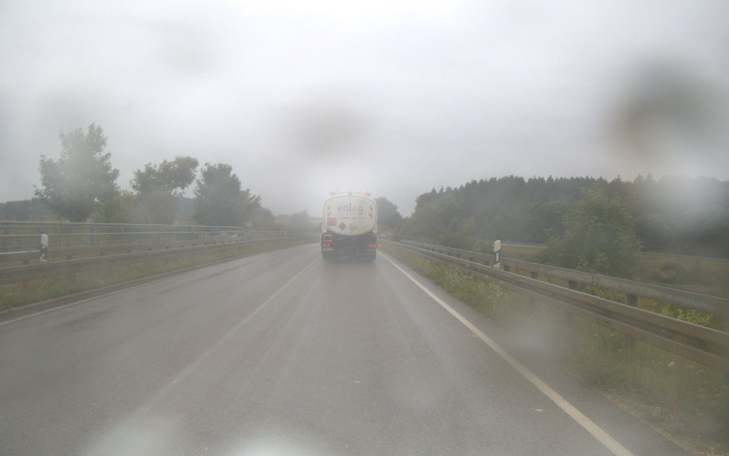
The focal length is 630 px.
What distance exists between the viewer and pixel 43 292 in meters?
12.2

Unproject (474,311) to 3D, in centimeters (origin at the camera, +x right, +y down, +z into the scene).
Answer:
(208, 150, 1197)

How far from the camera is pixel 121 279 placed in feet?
52.7

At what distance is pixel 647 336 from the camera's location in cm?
634

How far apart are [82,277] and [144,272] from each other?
329 centimetres

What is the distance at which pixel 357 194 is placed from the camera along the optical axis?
89.5ft

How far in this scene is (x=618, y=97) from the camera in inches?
241

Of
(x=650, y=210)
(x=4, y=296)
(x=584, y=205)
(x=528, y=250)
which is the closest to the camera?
(x=650, y=210)

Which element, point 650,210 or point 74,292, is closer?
point 650,210

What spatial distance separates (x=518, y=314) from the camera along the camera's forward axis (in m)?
9.56

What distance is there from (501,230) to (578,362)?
6.29 m

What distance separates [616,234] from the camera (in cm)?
2080

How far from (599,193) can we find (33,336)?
17.9 metres

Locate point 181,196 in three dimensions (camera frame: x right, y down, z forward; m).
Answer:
(-12.82, -2.11, 44.41)

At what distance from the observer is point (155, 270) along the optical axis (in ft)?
61.8

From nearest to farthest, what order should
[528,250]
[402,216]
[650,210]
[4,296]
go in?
[650,210], [4,296], [528,250], [402,216]

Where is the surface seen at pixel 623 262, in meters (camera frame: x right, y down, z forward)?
(8.85, 1.13, 21.56)

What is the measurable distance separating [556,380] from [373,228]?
2107 centimetres

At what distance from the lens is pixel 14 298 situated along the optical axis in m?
11.3

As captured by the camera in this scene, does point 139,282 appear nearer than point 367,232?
Yes

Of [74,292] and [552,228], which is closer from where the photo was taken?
[74,292]

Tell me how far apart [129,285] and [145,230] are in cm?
2094

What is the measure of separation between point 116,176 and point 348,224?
11973 mm
